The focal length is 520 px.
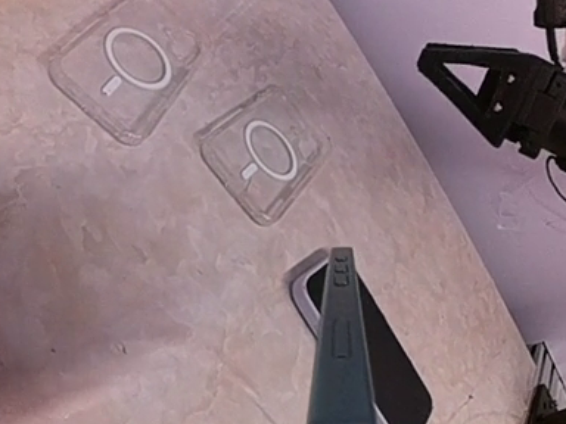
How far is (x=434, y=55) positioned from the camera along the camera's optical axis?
1.108 ft

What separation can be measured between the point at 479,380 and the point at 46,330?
1.448 ft

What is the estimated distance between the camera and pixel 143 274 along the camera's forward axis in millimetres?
266

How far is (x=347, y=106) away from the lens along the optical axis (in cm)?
56.8

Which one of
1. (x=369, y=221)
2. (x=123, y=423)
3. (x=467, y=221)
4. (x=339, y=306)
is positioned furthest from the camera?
(x=467, y=221)

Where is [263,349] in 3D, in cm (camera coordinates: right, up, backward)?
(-1.3, -8.2, -30.3)

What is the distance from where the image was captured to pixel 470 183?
29.18 inches

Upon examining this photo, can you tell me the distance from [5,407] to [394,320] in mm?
325

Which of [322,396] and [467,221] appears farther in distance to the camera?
[467,221]

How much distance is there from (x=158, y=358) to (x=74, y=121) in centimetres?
13.9

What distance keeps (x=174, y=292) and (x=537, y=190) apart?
599 millimetres

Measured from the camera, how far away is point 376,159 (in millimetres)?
563

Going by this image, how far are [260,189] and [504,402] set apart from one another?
0.38 m

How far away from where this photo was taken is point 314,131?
48.6 cm

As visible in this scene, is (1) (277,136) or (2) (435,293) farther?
(2) (435,293)

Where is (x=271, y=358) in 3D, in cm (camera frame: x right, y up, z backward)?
(-0.7, -8.8, -30.4)

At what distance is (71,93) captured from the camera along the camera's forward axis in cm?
28.3

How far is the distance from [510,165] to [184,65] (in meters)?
0.52

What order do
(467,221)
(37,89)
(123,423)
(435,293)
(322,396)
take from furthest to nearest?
1. (467,221)
2. (435,293)
3. (37,89)
4. (123,423)
5. (322,396)

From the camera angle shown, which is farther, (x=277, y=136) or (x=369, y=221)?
(x=369, y=221)

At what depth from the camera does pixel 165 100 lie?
344 mm

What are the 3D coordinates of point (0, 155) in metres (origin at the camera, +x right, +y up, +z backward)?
(-0.140, 0.029, -0.232)

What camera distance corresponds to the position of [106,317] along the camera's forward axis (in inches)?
9.36
